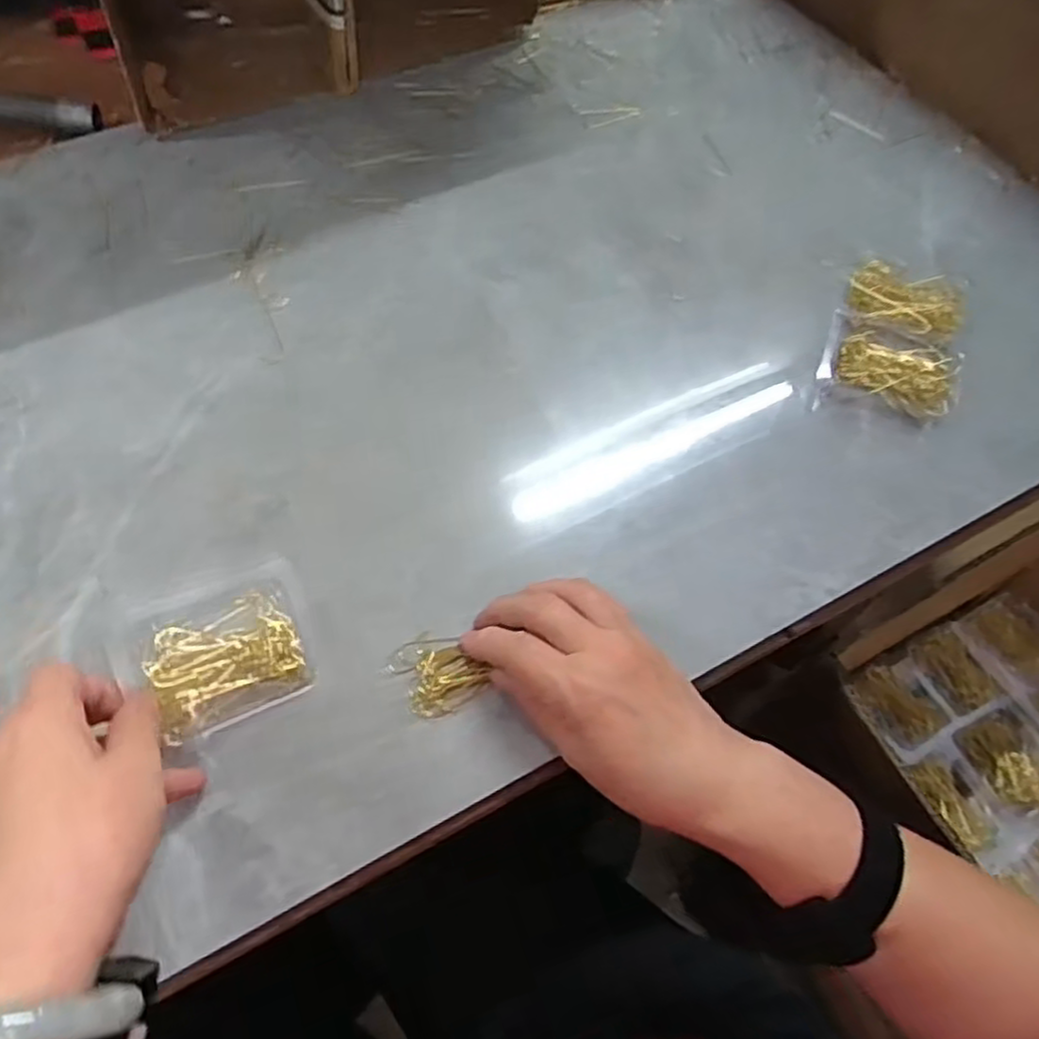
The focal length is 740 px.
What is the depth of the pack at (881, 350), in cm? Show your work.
Endpoints: (939, 277), (892, 411)
True span ≈ 9.5 cm
Span in the image = √((939 - 892)² + (411 - 277)²) = 142 px
Depth = focal length × true span / span in the image = 740 × 9.5 / 142 = 49.5 cm
